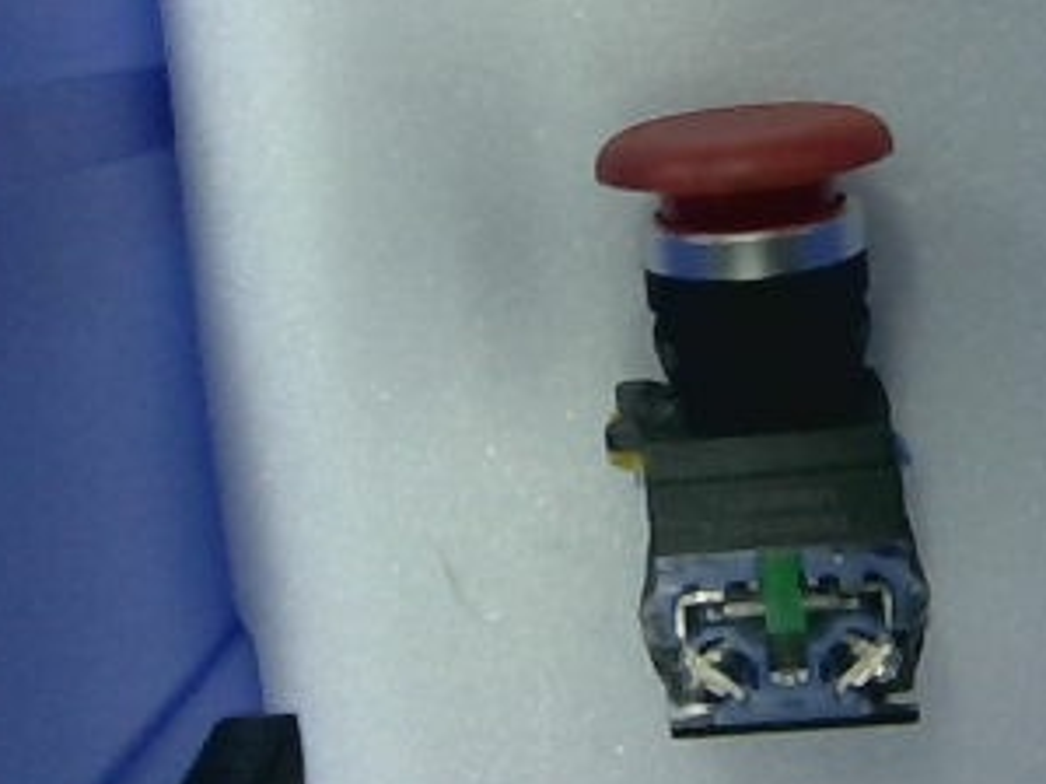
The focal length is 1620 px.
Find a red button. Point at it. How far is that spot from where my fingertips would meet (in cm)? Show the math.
Where the fingertips would meet: at (813, 746), depth ≈ 16.0 cm
Red button: at (743, 166), depth ≈ 19.8 cm
Forward = object depth − fingertip depth = 19.8 − 16.0 = 3.8 cm
Right of the fingertips ≈ -0.6 cm
Down from the fingertips ≈ -5.7 cm
Straight-line distance = √(forward² + right² + down²) = √(3.8² + (-0.6)² + (-5.7)²) = 6.9 cm
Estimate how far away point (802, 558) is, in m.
0.206
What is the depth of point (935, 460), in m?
0.234
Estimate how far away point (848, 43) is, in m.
0.228
